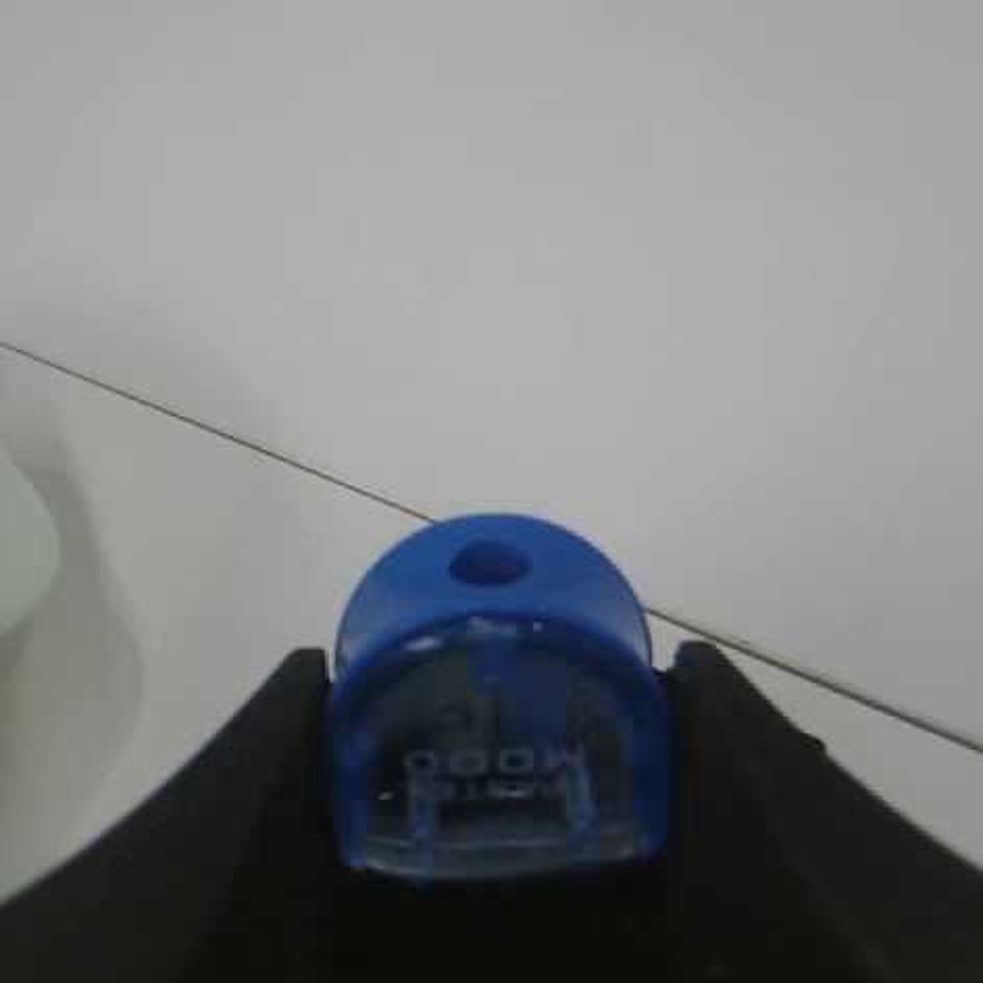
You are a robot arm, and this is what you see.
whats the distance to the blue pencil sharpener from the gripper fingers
1.7 cm
